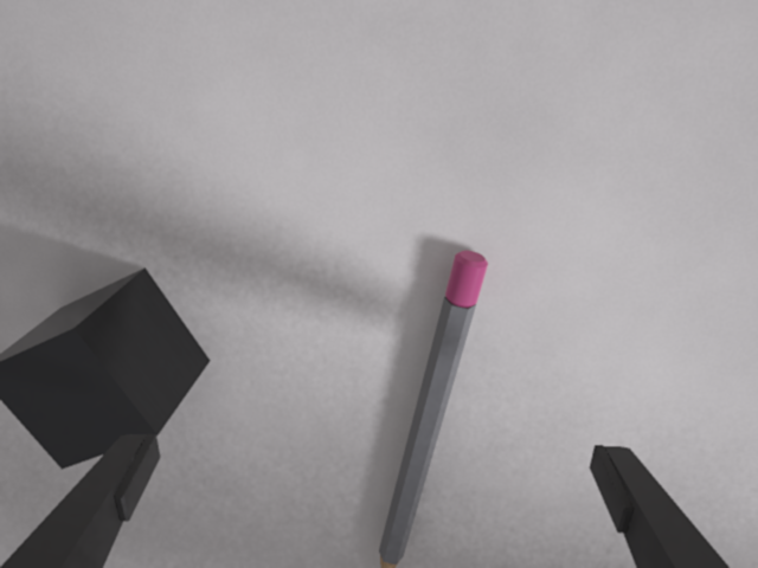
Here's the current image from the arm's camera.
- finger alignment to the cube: 63 mm to the left and 10 mm up.
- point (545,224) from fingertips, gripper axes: 40 mm to the right, 39 mm up and 35 mm forward.
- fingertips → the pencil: 35 mm.
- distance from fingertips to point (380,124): 73 mm.
